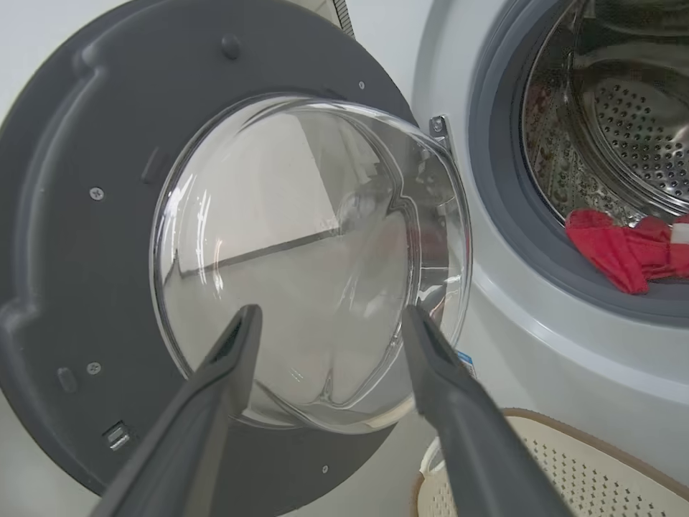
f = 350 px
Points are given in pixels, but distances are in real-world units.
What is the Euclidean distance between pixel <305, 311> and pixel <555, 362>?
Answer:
Just about 32.4 centimetres.
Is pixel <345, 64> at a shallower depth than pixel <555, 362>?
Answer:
Yes.
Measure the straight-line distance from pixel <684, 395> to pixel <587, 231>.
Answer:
I'd say 17.4 centimetres.
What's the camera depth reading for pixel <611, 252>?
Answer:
That's 36.5 centimetres.
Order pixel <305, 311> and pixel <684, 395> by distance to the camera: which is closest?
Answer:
Pixel <305, 311> is closer.
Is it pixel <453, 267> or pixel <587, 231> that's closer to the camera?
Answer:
Pixel <453, 267> is closer.
